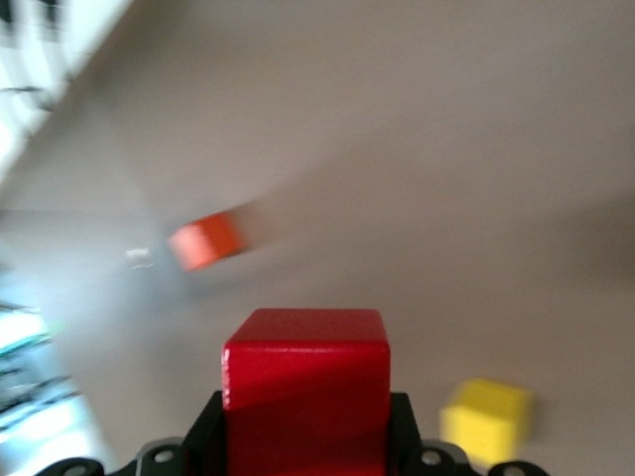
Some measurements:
> Find a red block and give the pixel.
(306, 397)
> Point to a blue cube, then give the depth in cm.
No blue cube in view, so I can't say.
> Next: the surface at (446, 307) or the surface at (263, 197), which is closer to the camera? Reply in plain English.
Comparing the surface at (446, 307) and the surface at (263, 197), the smaller distance from the camera belongs to the surface at (446, 307).
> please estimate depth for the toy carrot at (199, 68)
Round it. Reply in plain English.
I can't find the toy carrot in this picture.
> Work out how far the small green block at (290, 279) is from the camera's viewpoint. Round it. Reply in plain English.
I don't see any small green block in this image.
